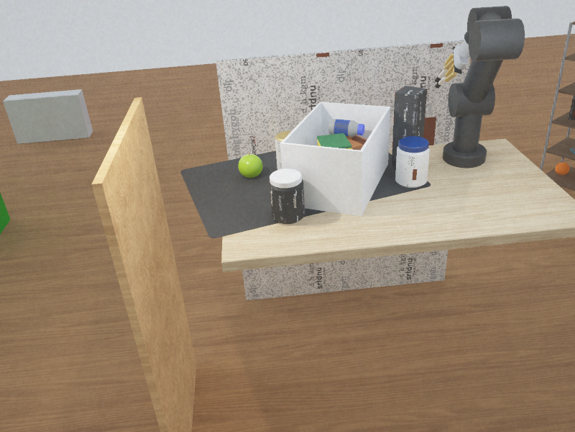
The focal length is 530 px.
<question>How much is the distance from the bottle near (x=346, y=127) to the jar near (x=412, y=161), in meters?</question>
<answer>0.20 m.</answer>
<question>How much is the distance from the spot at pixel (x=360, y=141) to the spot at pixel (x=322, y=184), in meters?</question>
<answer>0.24 m.</answer>
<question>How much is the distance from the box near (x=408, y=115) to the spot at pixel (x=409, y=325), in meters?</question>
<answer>1.01 m.</answer>
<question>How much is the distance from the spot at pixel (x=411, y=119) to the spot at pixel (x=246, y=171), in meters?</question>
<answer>0.46 m.</answer>
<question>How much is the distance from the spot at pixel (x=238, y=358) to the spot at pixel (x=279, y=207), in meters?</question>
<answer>0.98 m.</answer>
